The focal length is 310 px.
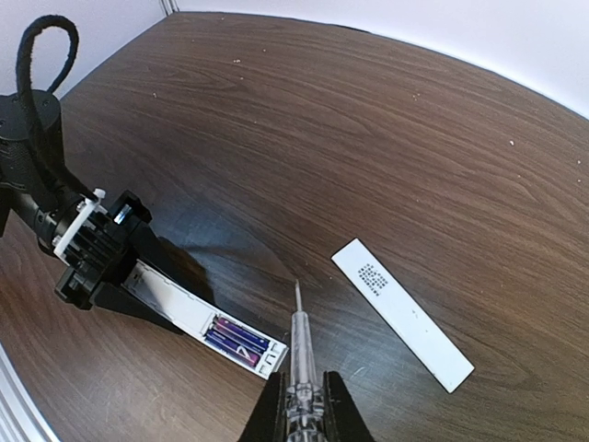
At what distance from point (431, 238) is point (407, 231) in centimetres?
2.3

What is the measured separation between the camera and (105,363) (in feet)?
0.752

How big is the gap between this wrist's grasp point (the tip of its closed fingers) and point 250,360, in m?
0.129

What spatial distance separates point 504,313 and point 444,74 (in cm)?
34.4

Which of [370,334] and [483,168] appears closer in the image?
[370,334]

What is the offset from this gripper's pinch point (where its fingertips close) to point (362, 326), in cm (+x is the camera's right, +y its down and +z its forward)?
(4.8, 3.0, 14.2)

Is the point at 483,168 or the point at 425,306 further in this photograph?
the point at 483,168

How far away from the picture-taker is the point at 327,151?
12.93 inches

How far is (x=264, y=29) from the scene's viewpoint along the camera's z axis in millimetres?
502

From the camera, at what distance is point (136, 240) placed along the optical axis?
211 mm

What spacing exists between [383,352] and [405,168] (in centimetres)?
18.5

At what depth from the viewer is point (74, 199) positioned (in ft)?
0.685

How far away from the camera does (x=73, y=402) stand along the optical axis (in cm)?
20.8

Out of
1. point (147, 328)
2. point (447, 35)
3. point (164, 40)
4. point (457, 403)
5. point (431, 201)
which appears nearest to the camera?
point (457, 403)

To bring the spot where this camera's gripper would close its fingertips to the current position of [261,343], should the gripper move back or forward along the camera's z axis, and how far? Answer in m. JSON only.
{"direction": "forward", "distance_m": 0.120}

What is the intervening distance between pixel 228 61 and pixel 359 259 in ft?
1.252

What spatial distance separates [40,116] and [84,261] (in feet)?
0.361

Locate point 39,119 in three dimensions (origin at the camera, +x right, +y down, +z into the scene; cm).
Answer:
(-17.2, -6.6, 15.0)

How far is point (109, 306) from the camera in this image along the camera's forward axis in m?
0.194

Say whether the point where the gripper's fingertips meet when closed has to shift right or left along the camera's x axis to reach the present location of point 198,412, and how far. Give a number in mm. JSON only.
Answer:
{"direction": "left", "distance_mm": 82}

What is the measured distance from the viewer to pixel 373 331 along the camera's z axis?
9.09 inches

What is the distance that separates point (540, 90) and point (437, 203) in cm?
33.7

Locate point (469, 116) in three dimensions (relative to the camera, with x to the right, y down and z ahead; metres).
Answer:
(0.219, -0.131, 0.345)

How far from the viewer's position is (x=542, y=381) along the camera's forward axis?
18.6 centimetres

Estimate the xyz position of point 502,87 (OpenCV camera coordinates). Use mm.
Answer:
(311, -201, 378)

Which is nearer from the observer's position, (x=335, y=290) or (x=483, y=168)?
(x=335, y=290)

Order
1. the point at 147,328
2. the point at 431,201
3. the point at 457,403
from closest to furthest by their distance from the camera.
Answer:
1. the point at 457,403
2. the point at 147,328
3. the point at 431,201
